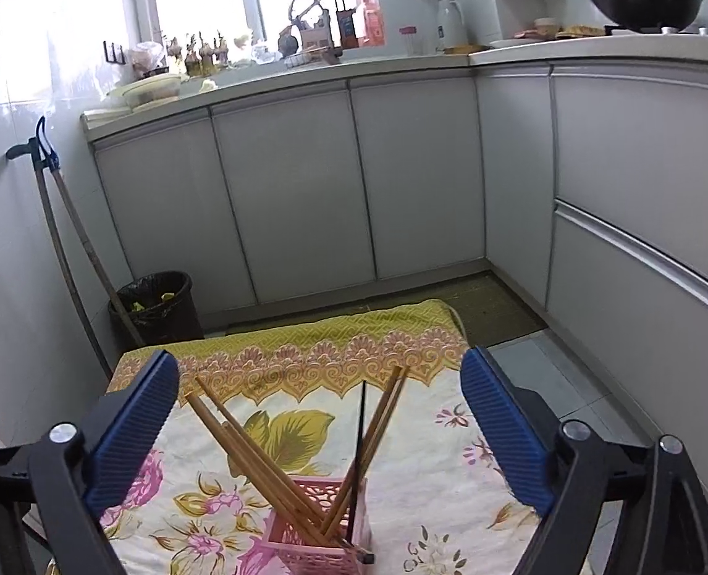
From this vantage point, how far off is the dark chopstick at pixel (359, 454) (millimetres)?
Approximately 290 millimetres

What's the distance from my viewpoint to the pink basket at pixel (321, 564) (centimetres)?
Approximately 26.7 centimetres

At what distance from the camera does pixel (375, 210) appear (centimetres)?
Approximately 116.0 centimetres

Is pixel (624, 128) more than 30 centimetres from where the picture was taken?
Yes

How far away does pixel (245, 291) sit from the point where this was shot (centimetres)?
Approximately 121.1 centimetres

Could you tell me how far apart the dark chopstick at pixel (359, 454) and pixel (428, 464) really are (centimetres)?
Approximately 16.2 centimetres

